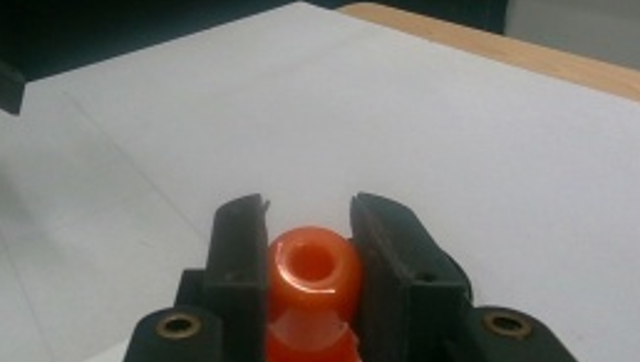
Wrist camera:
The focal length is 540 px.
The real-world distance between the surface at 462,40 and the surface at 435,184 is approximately 27.5 cm.
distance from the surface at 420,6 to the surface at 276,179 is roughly 95.2 cm
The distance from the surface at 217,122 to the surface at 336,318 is 32.3 cm.
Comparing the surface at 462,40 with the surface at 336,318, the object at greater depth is the surface at 462,40.
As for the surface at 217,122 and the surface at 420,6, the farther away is the surface at 420,6.
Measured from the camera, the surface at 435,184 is 31.9 cm away.
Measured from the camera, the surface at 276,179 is 32.9 cm away.
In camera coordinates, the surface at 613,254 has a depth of 26.5 cm.
